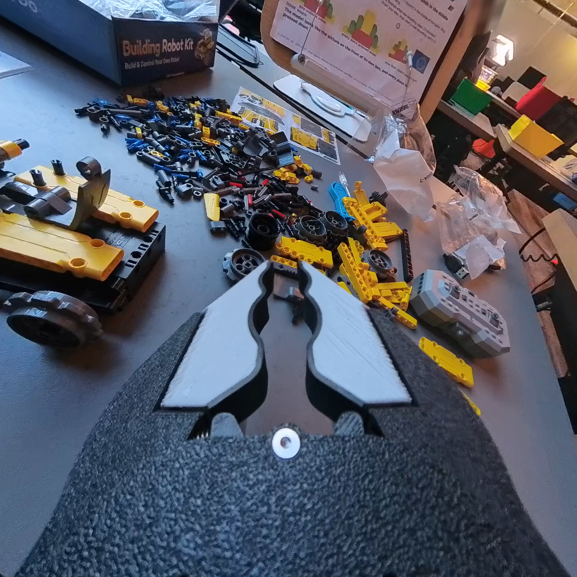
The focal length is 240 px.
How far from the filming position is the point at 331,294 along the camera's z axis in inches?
4.18

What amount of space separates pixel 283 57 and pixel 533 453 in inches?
23.72

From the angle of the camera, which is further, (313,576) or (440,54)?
(440,54)

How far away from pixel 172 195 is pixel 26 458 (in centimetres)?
20.2

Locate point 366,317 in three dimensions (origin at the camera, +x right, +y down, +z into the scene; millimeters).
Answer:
(30, 11, 93)

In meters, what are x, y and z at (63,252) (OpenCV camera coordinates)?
(-0.116, -0.018, 0.125)

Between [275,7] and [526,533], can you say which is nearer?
[526,533]

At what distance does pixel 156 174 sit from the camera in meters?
0.234

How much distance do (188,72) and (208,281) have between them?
15.14 inches

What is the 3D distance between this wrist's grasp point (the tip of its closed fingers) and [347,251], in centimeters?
12.6

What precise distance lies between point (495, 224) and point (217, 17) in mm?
564

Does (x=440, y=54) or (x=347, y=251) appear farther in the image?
(x=440, y=54)

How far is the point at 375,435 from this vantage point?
61 millimetres

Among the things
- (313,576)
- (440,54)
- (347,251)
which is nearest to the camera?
(313,576)

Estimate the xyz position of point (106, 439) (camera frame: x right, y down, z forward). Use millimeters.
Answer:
(-42, 35, 56)

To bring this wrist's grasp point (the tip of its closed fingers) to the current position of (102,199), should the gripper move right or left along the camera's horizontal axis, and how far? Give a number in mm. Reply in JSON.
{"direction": "left", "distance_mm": 109}

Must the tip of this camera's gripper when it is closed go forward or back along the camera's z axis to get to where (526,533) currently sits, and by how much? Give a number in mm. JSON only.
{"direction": "back", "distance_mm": 110}

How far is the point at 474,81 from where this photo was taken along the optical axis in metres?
1.574

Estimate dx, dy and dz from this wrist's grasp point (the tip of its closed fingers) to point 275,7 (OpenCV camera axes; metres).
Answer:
(-0.020, -0.414, 0.216)

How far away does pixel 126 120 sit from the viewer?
0.830 ft

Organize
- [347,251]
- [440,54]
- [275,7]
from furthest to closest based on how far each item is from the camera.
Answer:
1. [440,54]
2. [275,7]
3. [347,251]

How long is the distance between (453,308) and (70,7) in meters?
0.478

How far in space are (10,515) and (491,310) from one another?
14.80 inches

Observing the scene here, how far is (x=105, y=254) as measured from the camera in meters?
0.133

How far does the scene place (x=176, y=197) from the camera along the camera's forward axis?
0.228m

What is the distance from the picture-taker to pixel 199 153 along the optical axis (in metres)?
0.269

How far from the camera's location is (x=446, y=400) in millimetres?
65
